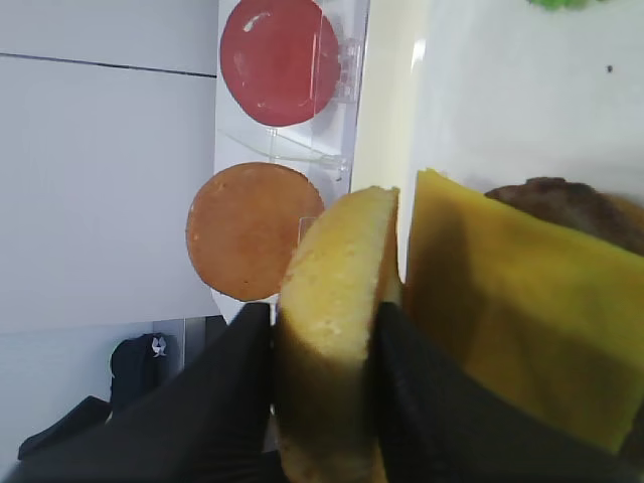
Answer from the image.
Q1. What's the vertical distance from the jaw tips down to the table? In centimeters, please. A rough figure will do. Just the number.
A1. 10

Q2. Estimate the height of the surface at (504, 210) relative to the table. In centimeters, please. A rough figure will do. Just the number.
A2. 4

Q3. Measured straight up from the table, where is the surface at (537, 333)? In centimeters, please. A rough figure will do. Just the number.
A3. 4

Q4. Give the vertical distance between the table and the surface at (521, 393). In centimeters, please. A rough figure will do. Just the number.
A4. 4

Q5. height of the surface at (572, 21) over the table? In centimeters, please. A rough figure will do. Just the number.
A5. 0

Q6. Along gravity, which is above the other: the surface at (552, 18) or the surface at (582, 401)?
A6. surface at (582, 401)

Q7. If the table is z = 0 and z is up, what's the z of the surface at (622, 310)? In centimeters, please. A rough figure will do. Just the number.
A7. 4

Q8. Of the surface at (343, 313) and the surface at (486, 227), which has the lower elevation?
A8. surface at (486, 227)

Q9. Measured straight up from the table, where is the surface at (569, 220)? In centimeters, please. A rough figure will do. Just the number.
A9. 4

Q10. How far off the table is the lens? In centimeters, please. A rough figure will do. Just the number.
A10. 14

